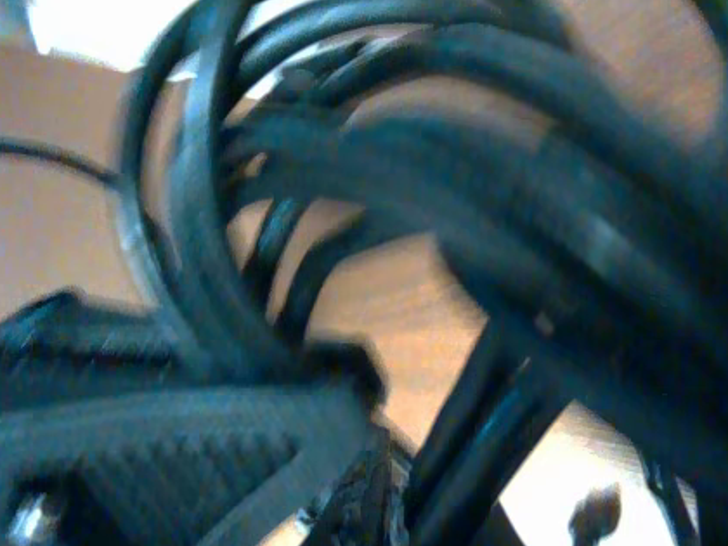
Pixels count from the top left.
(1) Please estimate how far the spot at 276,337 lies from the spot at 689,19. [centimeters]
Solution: 23.4 cm
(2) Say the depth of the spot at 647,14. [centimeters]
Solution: 25.1 cm
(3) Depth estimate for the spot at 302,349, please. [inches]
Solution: 4.3 in
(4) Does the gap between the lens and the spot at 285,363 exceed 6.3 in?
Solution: nope
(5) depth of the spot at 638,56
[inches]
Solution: 10.0 in
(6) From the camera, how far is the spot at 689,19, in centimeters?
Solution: 22.9 cm
